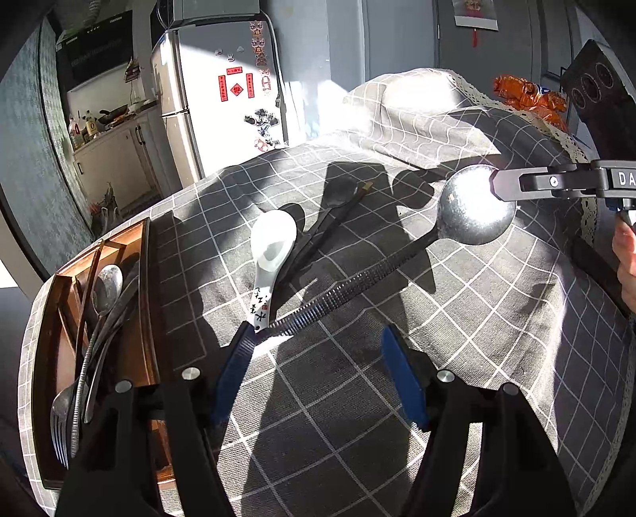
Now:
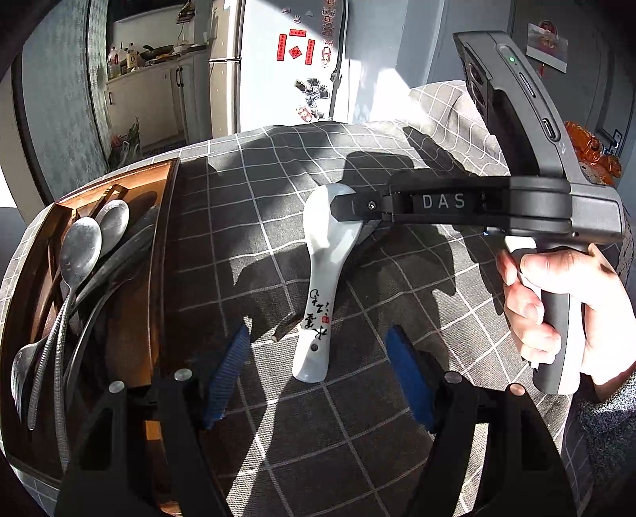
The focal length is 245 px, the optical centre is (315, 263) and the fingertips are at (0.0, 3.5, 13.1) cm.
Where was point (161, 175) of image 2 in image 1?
[137, 235]
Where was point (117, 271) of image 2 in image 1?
[122, 315]
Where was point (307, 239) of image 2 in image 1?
[254, 258]
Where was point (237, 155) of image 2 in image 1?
[196, 203]
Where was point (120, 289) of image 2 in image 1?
[122, 328]
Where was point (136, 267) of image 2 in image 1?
[131, 310]
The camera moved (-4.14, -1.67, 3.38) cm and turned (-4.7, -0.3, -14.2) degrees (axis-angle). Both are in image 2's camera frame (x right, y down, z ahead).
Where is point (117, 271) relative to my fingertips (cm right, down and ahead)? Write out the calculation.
Same point in image 1: (122, 315)
Lens distortion: too large to triangulate
Depth ≈ 12.4 cm
Right of the camera ≈ -13.3 cm
Down from the camera ≈ 0.5 cm
From the fingertips = (right, down, depth) − fingertips = (-13.3, 0.5, 12.4) − (0.0, 3.5, 13.1) = (-13.3, -3.0, -0.7) cm
Between the fingers? no
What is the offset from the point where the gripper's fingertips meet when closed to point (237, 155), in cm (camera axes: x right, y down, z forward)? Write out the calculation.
Same point in image 1: (196, 203)
Lens distortion: too large to triangulate
Depth ≈ 25.1 cm
Right of the camera ≈ -8.9 cm
Down from the camera ≈ -12.4 cm
From the fingertips = (right, down, depth) − fingertips = (-8.9, -12.4, 25.1) − (0.0, 3.5, 13.1) = (-8.9, -15.9, 12.0) cm
Between the fingers? no
